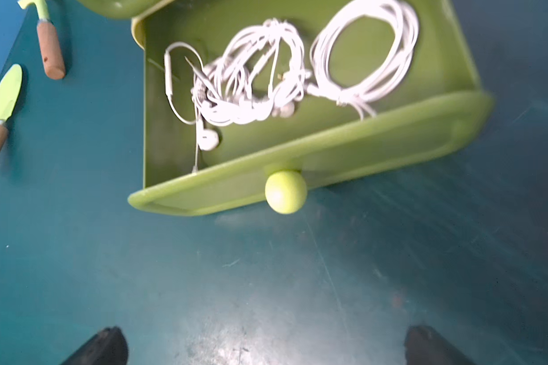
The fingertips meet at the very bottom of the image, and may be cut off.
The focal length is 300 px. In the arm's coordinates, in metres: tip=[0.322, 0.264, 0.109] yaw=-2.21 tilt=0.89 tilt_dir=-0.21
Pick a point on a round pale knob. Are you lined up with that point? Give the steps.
Round pale knob: at (286, 189)
Where the gripper would land if lowered vertically: (333, 322)
Error right in the image: about -0.009 m
Error up in the image: about 0.064 m
Image right, in the arm's axes = (cos(yaw), sin(yaw)) = (cos(-2.21), sin(-2.21)) = (-0.597, -0.803)
Image up, in the arm's axes = (-sin(yaw), cos(yaw)) = (0.803, -0.597)
Move = error right * image right + error up * image up = -0.009 * (-0.597, -0.803) + 0.064 * (0.803, -0.597) = (0.057, -0.031) m
Target = tip + move = (0.322, 0.264) + (0.057, -0.031) = (0.379, 0.233) m
Length of the move = sqrt(0.057^2 + (-0.031)^2) = 0.065 m
Lined up (within 0.02 m)? 0.065 >= 0.02, so no
